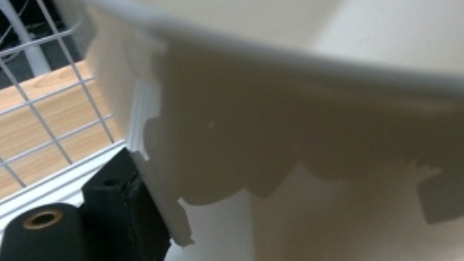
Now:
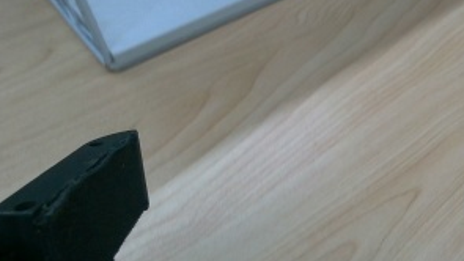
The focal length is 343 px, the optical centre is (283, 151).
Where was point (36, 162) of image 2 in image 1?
out of view
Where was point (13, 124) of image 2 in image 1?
out of view
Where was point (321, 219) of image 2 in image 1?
out of view
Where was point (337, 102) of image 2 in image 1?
out of view
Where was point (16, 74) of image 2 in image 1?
out of view
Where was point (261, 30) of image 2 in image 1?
out of view
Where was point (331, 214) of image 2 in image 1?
out of view
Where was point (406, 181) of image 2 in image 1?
out of view
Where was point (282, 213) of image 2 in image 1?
out of view
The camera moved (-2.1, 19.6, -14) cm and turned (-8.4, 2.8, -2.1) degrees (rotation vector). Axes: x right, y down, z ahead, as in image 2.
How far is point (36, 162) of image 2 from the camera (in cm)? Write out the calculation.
In image 1: out of view, so can't triangulate
Depth by eye ≈ 18.5 cm
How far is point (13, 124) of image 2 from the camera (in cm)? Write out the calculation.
In image 1: out of view, so can't triangulate
Depth by eye ≈ 19.9 cm
